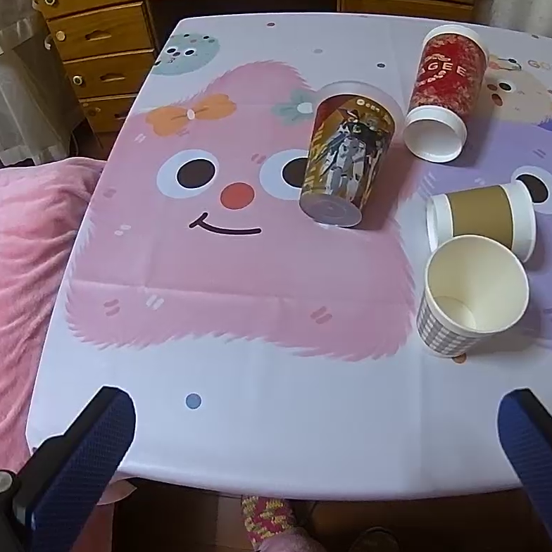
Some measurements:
If this photo were flipped top-to-bottom, which side of the brown cup located at (x=482, y=219) would the robot-print cup located at (x=348, y=159) be on: right or left?
left
In a Cartesian frame with y pointing up over the image, would subtracting the y of the tall red cup located at (x=443, y=92) from the y of the checked cup located at (x=472, y=300) give a negative or positive number?
negative
Plotting raw top-origin pixel (x, y) centers on a standard y-up chart, which point sits nearer the chart's top, the checked cup located at (x=472, y=300) or the robot-print cup located at (x=348, y=159)?
the checked cup
A crop window is centered on the robot-print cup located at (x=348, y=159). To re-center it on the checked cup located at (x=472, y=300), which way should it slide, right or left?
right
